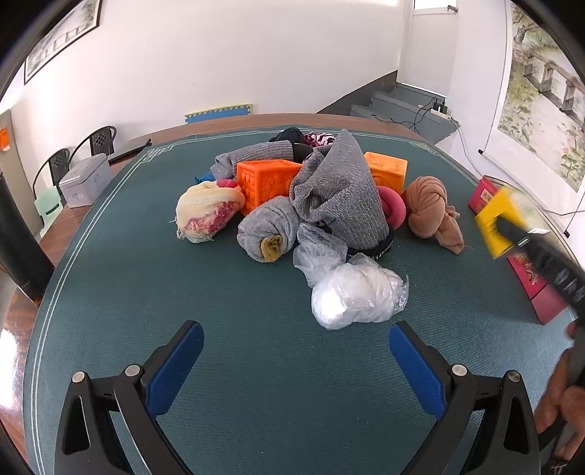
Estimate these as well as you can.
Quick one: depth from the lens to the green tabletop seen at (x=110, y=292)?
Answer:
0.157 m
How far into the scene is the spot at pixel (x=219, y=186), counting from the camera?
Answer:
0.189 m
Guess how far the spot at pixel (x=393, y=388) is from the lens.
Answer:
0.121 m
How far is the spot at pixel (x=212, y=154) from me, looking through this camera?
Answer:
0.355 m
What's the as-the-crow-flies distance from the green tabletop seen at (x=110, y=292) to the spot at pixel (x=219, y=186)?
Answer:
0.147 m
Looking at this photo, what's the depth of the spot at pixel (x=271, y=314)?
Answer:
0.157 m
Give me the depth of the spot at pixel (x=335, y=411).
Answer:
0.112 m
